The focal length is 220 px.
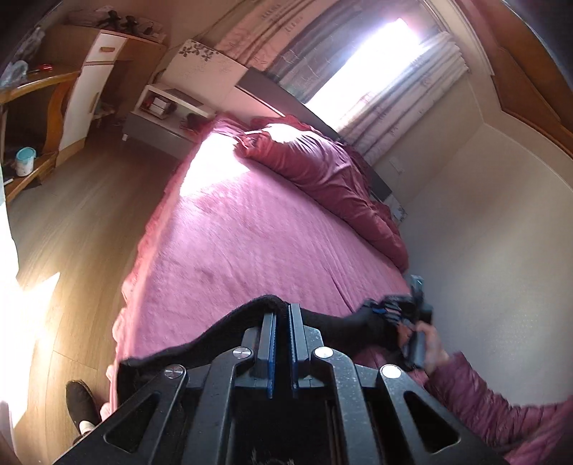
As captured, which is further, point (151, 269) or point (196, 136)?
point (196, 136)

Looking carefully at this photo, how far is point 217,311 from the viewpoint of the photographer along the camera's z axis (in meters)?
0.344

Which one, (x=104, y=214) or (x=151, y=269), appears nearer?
(x=151, y=269)

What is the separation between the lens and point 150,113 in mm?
1085

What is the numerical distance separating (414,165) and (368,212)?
149.8 centimetres

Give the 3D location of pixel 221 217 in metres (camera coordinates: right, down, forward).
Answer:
(-0.148, -0.079, 0.525)

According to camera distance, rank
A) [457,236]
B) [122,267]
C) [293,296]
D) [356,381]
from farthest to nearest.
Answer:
1. [457,236]
2. [122,267]
3. [293,296]
4. [356,381]

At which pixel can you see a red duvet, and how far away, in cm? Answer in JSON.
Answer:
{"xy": [322, 168], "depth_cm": 112.4}

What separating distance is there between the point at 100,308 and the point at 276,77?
1.832m

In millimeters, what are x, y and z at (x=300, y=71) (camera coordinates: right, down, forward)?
(151, -1428, 1325)

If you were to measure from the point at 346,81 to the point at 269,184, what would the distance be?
1.392 metres

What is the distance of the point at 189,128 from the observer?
1.273 metres

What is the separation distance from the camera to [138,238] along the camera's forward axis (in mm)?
816

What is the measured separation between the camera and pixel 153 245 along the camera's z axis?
1.308ft

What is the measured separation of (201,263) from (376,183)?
2165mm

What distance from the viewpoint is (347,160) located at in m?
1.329

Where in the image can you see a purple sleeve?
(501,404)

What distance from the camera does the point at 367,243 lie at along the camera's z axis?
1393 millimetres

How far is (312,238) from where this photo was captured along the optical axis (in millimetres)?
800
